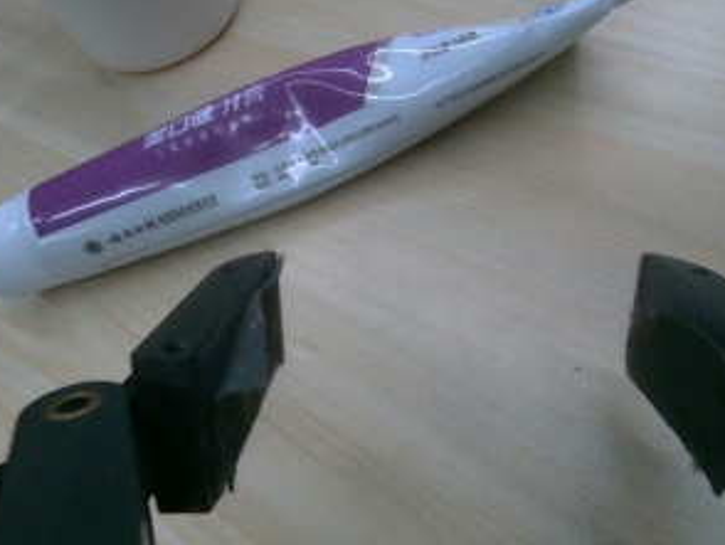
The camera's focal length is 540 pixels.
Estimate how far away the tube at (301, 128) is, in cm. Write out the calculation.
True size ~ 3.6 cm
Opposite edges: (279, 73), (325, 189)
Size in pixels = sqrt((325 - 279)**2 + (189 - 73)**2) = 125 px
Depth = focal length * true size / size in pixels = 540 * 3.6 / 125 = 15.6 cm
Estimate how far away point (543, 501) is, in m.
0.111
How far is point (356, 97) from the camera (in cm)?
15.0
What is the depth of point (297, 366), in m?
0.139
